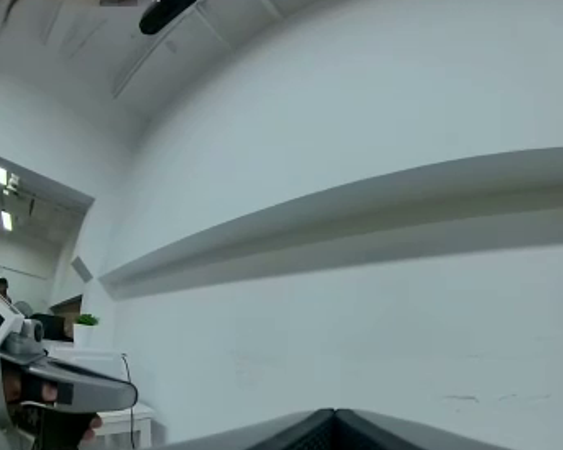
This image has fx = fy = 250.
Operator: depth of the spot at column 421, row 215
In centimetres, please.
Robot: 59.2 cm
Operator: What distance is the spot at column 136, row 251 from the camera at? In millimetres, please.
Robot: 1304 mm
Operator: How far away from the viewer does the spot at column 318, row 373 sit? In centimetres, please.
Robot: 58.0 cm
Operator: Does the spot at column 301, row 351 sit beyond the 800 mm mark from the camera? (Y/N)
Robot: N
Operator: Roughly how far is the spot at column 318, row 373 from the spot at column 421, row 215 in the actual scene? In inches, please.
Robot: 20.4 in
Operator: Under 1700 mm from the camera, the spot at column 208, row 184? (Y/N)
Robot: Y
